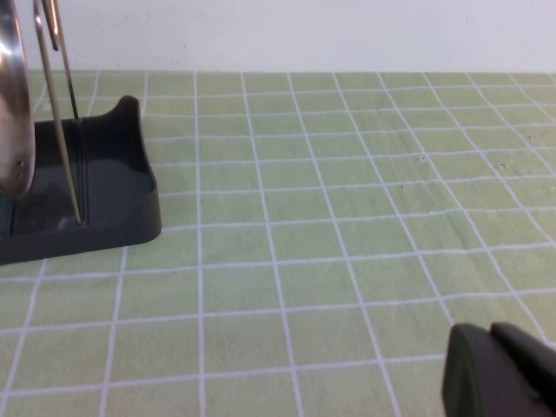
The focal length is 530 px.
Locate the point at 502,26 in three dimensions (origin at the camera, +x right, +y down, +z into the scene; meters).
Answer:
(0.244, -0.209, 0.574)

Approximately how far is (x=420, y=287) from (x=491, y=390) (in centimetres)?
27.1

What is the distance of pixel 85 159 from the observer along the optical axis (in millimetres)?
433

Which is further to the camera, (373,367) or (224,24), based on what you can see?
(224,24)

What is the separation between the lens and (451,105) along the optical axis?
0.548 meters

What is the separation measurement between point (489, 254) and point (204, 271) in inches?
7.96

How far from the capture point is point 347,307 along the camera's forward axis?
0.332 meters

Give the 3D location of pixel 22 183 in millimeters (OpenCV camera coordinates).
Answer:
(-158, -23, 332)

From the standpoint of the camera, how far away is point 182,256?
35.5 cm

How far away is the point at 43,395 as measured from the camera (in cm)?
27.4

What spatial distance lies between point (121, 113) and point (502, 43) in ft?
1.375

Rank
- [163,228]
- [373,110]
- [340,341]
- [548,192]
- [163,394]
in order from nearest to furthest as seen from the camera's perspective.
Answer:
[163,394] → [340,341] → [163,228] → [548,192] → [373,110]

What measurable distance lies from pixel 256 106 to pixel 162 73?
114 millimetres

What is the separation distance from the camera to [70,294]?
32.5 centimetres

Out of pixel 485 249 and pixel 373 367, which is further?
pixel 485 249

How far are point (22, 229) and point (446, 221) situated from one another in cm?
30.5

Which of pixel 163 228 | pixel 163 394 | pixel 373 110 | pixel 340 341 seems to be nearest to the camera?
pixel 163 394

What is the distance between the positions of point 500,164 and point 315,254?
0.213 meters

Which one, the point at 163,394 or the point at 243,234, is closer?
the point at 163,394

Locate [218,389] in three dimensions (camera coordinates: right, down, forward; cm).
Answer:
(-3.1, 9.1, 28.3)

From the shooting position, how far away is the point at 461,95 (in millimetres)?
564

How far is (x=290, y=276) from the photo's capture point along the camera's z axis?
34.9cm

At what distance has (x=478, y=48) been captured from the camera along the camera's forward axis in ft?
1.925
